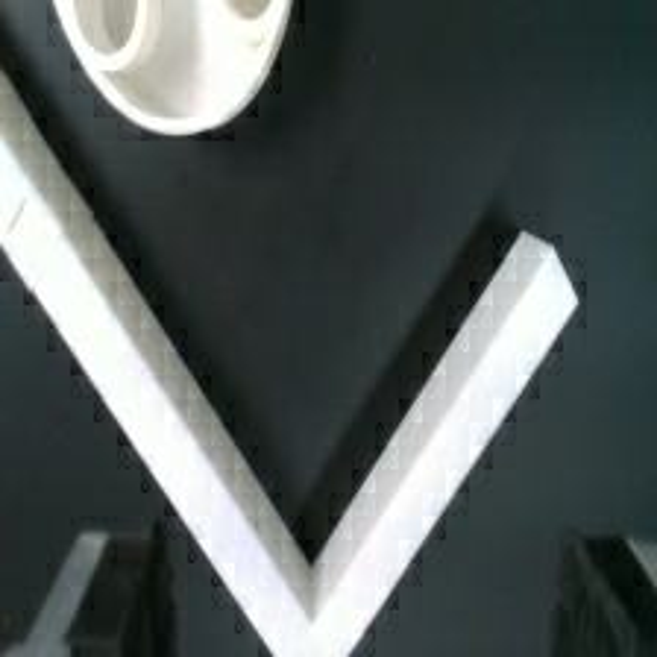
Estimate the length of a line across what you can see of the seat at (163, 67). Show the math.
True size ~ 7.5 cm
Edges: (83, 67), (271, 67)
Apparent size = 271 - 83 = 188 px
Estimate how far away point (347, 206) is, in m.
0.23
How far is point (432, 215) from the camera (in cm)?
23.5
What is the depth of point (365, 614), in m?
0.23
